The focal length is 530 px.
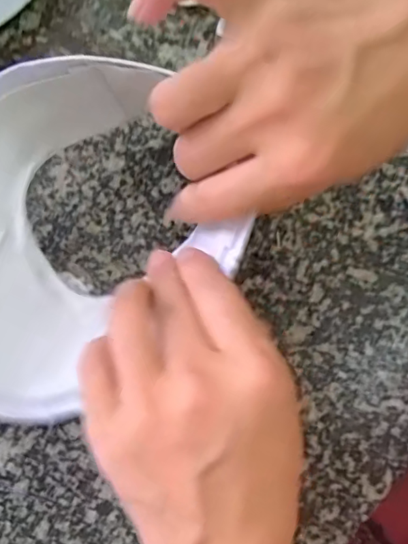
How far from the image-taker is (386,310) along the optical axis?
26.2 centimetres

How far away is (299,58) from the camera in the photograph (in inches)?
6.76

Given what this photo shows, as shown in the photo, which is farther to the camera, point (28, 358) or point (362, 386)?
point (362, 386)

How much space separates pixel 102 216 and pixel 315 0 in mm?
134

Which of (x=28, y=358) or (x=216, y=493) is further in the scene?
(x=28, y=358)

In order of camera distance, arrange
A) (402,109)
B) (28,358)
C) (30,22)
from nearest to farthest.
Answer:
(402,109) < (28,358) < (30,22)

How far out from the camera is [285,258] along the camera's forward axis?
10.39 inches

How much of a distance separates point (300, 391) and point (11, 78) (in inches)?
7.25

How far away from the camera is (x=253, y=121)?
0.18m

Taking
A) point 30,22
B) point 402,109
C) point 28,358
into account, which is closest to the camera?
point 402,109

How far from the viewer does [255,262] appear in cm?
26.2

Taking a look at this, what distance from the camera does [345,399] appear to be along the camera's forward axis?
0.819ft

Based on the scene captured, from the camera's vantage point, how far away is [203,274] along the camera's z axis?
0.21 metres

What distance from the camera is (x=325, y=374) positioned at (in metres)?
0.25

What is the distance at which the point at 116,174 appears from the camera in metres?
0.27

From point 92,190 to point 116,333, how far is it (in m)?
0.11

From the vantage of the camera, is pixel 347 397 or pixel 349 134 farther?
pixel 347 397

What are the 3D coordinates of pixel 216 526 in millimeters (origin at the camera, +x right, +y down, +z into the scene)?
(4, 82, 166)

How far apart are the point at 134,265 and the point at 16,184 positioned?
6.6 cm

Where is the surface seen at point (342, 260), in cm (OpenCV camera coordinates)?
(6.7, -0.5, 26.6)

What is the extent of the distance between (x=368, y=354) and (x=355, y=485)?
0.198ft

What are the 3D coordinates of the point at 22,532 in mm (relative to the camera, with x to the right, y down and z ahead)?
(-80, 115, 222)

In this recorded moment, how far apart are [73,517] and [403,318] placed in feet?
0.59
